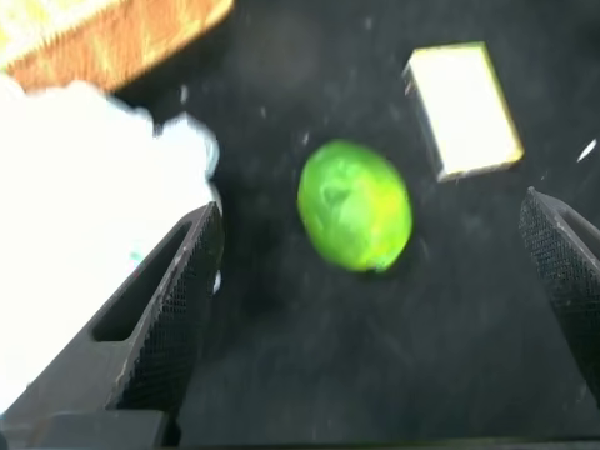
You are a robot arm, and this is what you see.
The green fruit at [353, 200] — how wide is it in reality?
Answer:
About 7.1 cm
